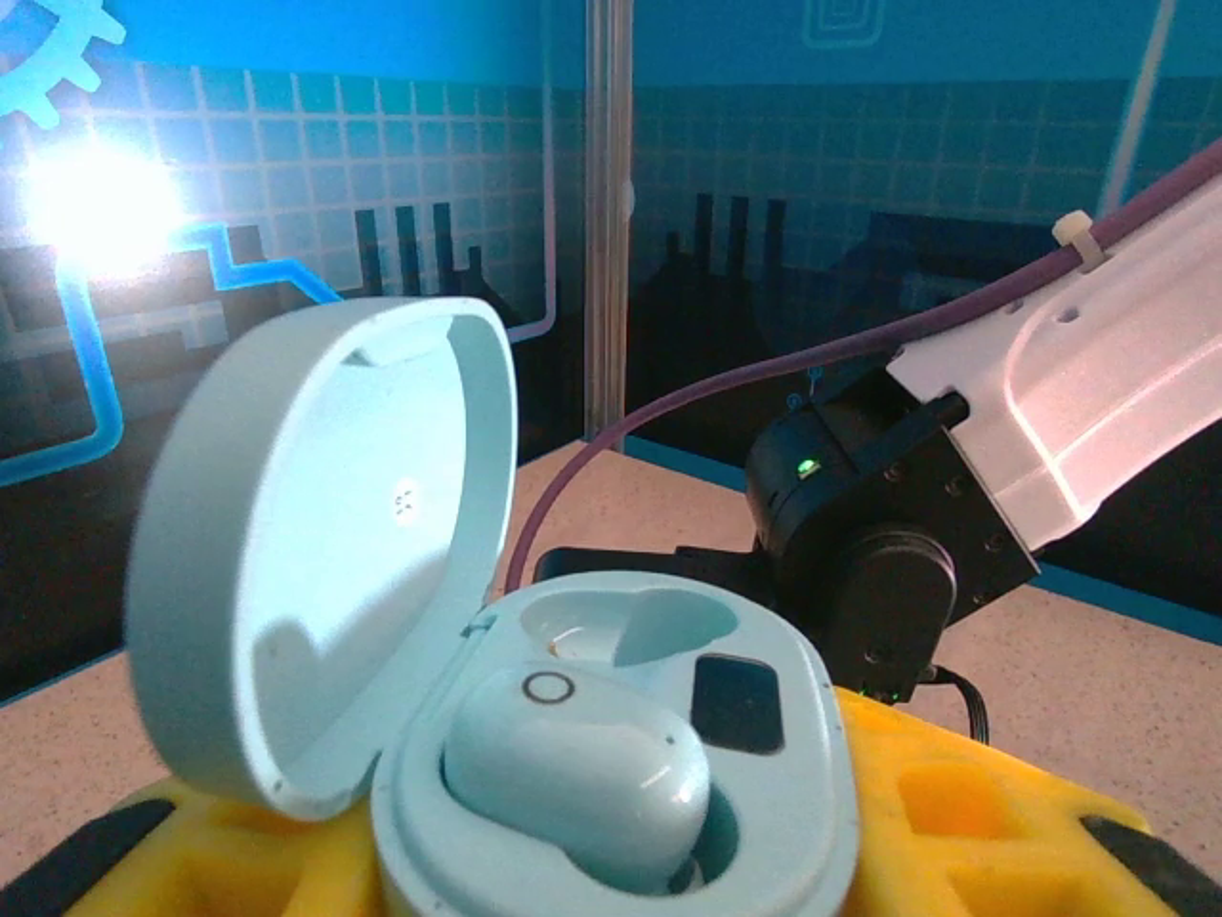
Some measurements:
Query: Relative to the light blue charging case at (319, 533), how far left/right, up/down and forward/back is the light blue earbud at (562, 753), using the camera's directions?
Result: 2.2 cm to the right, 1.6 cm down, 1.0 cm back
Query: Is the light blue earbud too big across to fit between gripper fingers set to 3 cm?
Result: no
